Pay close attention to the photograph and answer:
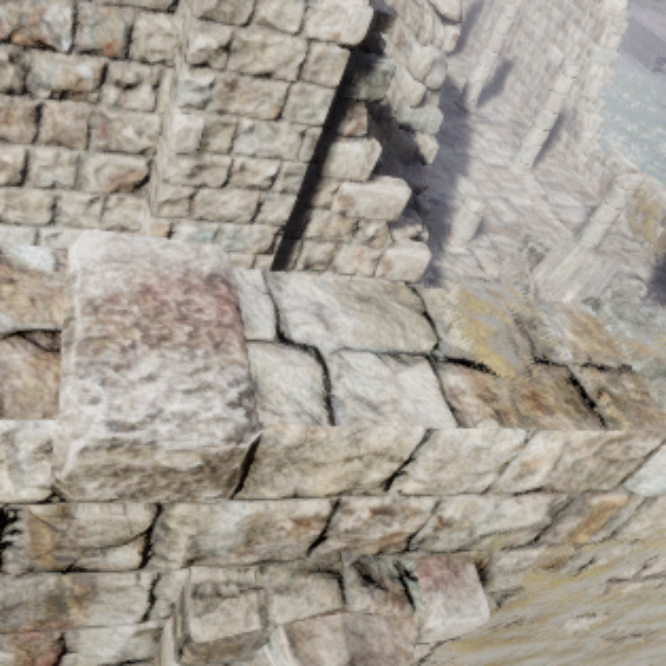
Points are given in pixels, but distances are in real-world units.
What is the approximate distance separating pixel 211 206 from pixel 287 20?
177cm

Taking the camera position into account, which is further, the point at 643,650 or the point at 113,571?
the point at 643,650

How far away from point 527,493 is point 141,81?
4389 millimetres

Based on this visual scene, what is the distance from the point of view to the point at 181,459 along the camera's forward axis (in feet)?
6.73

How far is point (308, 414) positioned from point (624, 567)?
8.20 ft

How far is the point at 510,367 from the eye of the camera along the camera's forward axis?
8.35 feet

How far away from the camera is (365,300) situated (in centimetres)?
273

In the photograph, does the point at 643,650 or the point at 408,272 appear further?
the point at 408,272

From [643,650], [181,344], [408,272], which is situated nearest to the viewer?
[181,344]

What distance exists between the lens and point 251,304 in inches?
97.7

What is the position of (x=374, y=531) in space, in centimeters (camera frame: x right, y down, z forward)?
(16, 80, 279)

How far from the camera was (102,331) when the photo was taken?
210cm

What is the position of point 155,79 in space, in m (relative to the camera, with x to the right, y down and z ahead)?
(-1.44, -2.06, 5.42)

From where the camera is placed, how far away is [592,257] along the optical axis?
1540 cm

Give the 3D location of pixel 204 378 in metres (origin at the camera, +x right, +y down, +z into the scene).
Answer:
(-0.40, 0.14, 2.11)

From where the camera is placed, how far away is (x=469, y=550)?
124 inches

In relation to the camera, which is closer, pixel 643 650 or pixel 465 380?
pixel 465 380

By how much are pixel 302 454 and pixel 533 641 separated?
2.93 meters

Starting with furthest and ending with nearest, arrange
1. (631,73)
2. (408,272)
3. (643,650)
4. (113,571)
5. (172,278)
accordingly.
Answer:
(631,73), (408,272), (643,650), (113,571), (172,278)

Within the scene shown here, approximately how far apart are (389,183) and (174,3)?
2803mm

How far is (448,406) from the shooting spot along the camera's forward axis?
2.44 meters

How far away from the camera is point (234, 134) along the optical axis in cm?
565

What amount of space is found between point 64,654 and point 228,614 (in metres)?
0.87
